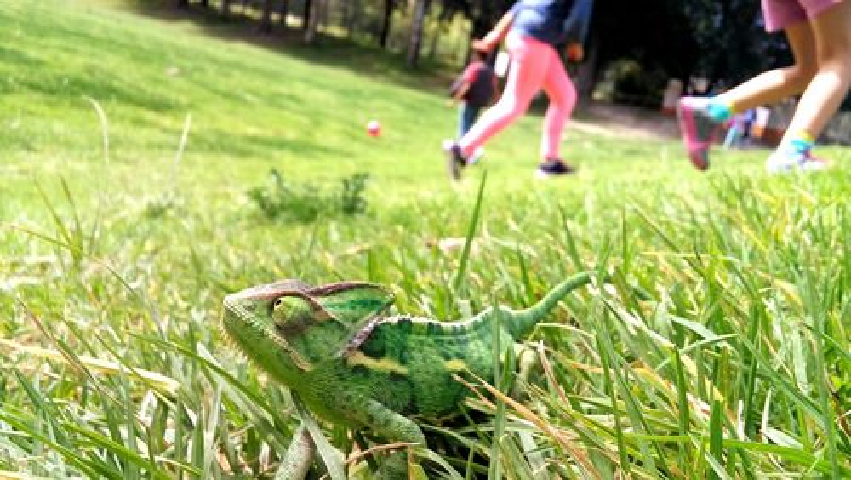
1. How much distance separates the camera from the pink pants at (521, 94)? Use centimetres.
479.6cm.
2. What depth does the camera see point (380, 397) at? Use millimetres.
1462mm.
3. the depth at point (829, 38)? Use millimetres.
1881mm.
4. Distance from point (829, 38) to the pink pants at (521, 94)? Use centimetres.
293.5cm.
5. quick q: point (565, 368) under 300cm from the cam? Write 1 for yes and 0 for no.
1
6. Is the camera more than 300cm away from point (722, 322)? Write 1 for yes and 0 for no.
0
